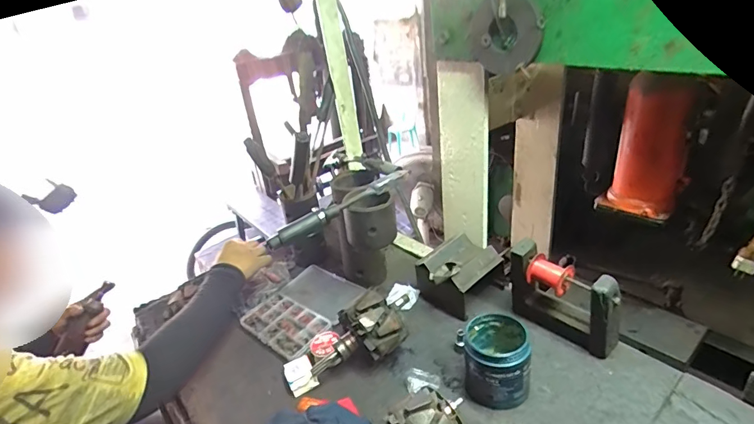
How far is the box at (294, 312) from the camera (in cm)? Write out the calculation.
Edge pixels: (263, 343), (341, 277)
Physical size ≈ 20.0 cm
Size in the image = √((341 − 263)² + (343 − 277)²) = 102 px
Focal length ≈ 440 px
Distance from the camera = focal length × physical size / size in the image = 440 × 20.0 / 102 = 86.3 cm
